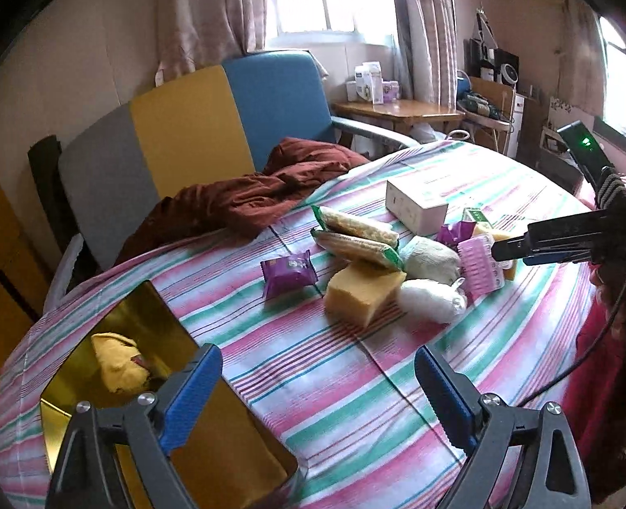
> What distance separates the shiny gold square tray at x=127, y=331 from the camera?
Around 25.8 cm
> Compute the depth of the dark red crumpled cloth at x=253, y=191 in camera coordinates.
Around 39.5 cm
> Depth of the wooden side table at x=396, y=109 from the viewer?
Around 99.1 cm
